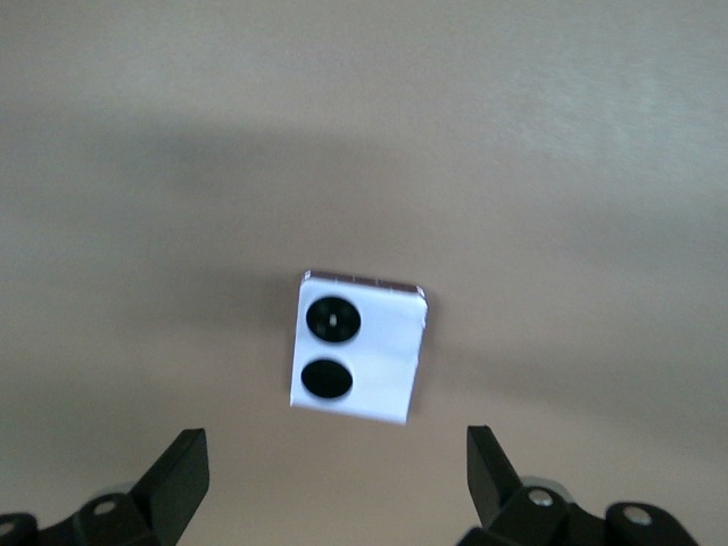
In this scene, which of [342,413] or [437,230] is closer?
[437,230]

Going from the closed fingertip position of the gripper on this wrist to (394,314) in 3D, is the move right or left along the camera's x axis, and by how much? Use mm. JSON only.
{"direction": "right", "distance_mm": 26}

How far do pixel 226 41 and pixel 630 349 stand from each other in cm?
28.1

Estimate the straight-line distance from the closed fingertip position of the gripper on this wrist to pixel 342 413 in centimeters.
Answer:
12.7

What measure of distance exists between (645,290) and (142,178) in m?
0.29

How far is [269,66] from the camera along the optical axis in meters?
0.23

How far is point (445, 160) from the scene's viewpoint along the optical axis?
23.4 centimetres

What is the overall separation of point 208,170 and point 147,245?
6.3cm

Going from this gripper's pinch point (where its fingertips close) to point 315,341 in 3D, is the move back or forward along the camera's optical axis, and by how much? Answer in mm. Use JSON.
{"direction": "forward", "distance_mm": 92}

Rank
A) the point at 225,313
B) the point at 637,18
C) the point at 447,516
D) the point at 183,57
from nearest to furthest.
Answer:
the point at 637,18 < the point at 183,57 < the point at 225,313 < the point at 447,516

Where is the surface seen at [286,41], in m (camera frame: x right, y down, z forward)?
(-0.042, -0.120, 0.226)

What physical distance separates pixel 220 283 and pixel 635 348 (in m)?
0.25

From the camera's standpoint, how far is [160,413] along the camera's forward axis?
303mm

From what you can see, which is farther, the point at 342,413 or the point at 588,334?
the point at 342,413

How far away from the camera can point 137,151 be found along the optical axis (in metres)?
0.25

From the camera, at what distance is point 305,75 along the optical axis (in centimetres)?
22.9

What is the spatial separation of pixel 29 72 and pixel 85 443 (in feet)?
0.81

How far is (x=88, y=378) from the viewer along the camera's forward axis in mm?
301

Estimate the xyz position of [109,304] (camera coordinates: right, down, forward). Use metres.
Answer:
(-0.166, 0.019, 0.282)

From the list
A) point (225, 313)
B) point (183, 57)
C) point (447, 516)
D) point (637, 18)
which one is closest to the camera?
point (637, 18)

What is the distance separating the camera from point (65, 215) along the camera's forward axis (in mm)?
266

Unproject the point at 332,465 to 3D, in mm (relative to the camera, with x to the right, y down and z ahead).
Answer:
(-23, 131, 301)

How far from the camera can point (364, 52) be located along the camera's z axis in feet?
0.73

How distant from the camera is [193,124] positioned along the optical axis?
0.24 meters

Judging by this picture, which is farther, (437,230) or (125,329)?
(125,329)

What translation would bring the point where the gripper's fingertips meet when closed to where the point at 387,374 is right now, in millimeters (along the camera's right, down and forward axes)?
(23, -1, 95)

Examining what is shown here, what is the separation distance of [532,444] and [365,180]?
0.641 ft
